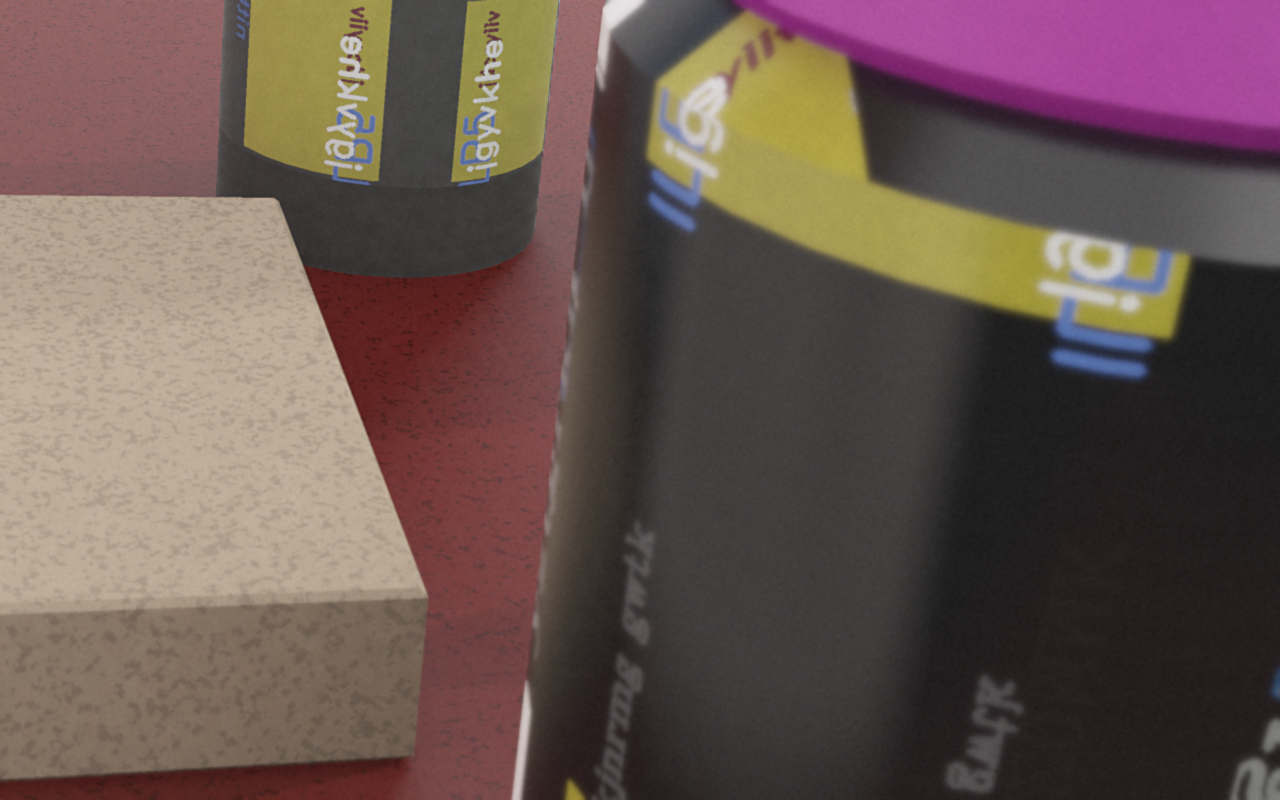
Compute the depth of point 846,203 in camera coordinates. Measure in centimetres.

approximately 13.9 centimeters

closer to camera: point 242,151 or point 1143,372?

point 1143,372

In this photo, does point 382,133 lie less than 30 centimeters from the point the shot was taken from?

no

